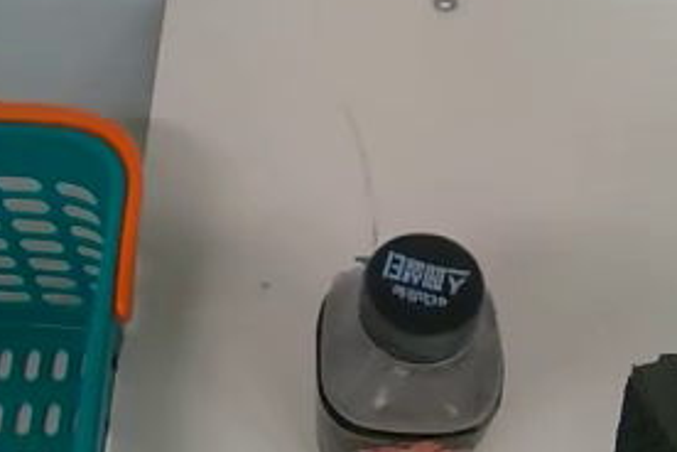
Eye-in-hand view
The round black cap at (420, 303) is approximately 37 millimetres in width.
